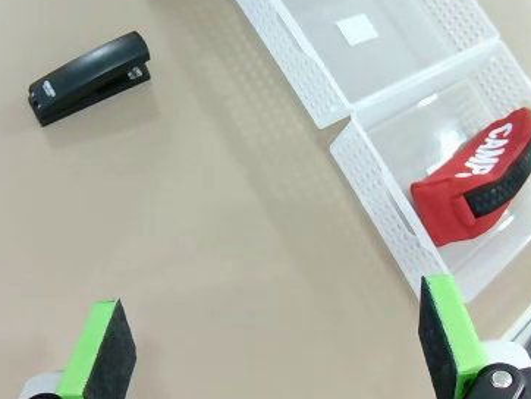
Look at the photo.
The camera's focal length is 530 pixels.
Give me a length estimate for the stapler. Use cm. 11.9 cm
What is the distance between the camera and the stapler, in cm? 46.1 cm
